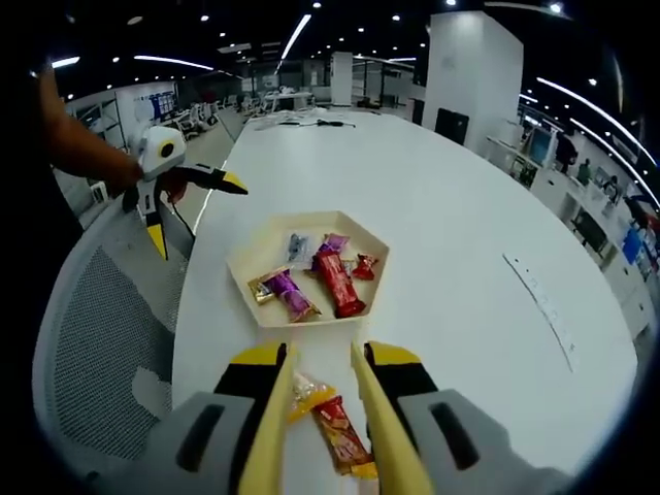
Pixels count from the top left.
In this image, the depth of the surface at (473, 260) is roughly 32 cm.
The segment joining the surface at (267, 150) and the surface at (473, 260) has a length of 74 cm.
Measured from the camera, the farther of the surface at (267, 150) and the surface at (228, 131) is the surface at (228, 131).
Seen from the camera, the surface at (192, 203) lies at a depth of 212 cm.
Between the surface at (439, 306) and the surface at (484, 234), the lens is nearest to the surface at (439, 306).
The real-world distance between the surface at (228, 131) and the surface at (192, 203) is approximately 166 cm.
